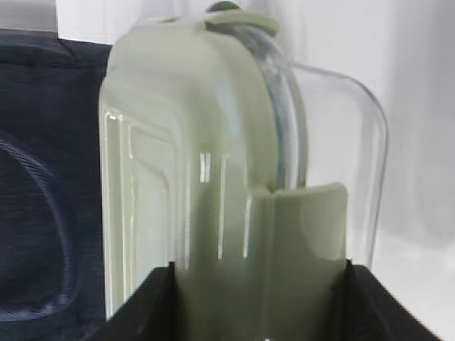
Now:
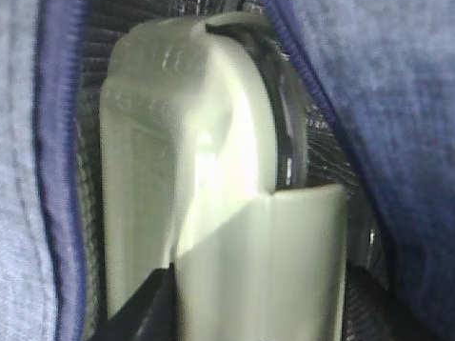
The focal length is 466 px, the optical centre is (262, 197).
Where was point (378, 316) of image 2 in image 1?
on the gripper
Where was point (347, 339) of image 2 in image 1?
on the gripper
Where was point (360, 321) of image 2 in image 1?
on the gripper
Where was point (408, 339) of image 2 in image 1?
on the gripper
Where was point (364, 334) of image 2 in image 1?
on the gripper
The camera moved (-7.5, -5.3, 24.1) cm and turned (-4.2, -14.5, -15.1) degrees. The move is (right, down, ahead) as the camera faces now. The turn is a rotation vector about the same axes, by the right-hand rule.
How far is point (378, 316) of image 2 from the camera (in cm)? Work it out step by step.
Same point in image 1: it moves with the camera, so can't triangulate
Estimated depth ≈ 8.9 cm
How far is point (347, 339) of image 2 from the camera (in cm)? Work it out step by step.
Same point in image 1: it moves with the camera, so can't triangulate
Estimated depth ≈ 10.4 cm
